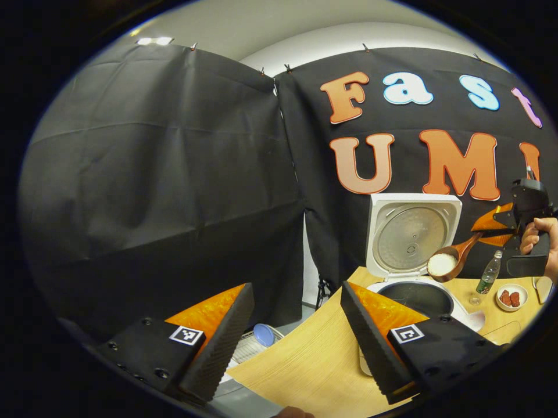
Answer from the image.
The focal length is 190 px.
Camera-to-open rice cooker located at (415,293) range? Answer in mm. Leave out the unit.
370
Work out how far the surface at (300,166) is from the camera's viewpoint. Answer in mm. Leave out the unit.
1093
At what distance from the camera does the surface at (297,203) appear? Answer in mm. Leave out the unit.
1085
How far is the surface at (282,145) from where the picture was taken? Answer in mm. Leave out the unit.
1034
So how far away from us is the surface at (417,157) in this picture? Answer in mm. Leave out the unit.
596
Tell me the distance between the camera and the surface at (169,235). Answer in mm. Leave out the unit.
476
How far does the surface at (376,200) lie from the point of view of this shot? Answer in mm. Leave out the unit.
368
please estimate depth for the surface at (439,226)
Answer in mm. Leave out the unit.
328
